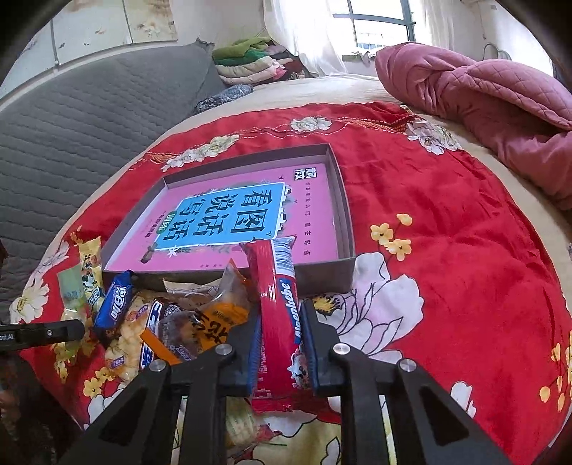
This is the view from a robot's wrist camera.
What distance is point (343, 315) from the camera at (cm)? Leave out the unit. 14.3
Depth of point (179, 118) from the viewer (cm)? Leave out the unit. 95.2
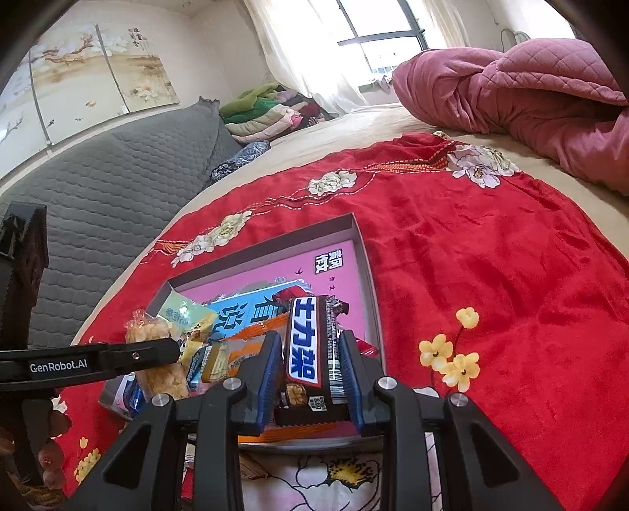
What distance is point (291, 336) from the camera at (cm)? Leave out the unit. 11.4
Depth of point (160, 305) from the viewer (cm)? Leave out the unit. 31.1
